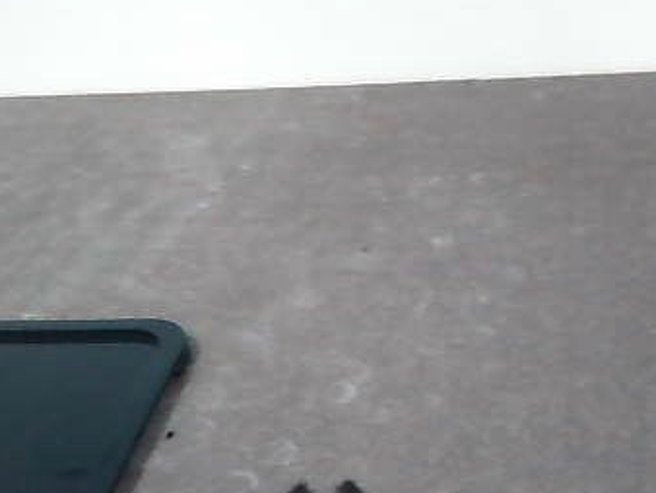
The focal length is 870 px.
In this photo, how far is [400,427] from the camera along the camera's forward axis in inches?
12.98

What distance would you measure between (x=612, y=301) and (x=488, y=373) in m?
0.079

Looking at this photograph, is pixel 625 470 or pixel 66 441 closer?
pixel 625 470

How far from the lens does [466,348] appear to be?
372mm

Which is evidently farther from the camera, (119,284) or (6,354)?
(119,284)

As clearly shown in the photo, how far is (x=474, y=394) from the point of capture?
0.343 m

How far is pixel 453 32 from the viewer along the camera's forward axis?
2.236ft

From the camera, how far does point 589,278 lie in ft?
1.358

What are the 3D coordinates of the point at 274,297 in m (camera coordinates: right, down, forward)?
(-0.026, 0.025, 0.424)

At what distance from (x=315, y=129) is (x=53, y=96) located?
0.873 feet

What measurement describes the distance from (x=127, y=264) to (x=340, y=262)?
117 millimetres

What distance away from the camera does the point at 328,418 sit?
33.8cm

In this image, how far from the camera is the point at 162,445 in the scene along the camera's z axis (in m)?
0.333

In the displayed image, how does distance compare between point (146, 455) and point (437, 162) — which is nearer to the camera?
point (146, 455)

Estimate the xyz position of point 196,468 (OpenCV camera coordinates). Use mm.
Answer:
(-49, 82, 319)

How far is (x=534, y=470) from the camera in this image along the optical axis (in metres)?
0.302

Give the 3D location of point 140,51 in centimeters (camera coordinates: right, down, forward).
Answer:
(-15.4, -16.0, 73.3)

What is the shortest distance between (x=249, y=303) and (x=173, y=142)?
0.803 feet

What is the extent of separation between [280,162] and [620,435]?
0.326 metres

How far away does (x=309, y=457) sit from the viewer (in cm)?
31.9

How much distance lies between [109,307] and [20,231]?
124 mm

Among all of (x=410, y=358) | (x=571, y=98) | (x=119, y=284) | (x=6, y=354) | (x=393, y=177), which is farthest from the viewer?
(x=571, y=98)

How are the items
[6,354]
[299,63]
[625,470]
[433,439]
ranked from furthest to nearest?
[299,63] → [6,354] → [433,439] → [625,470]
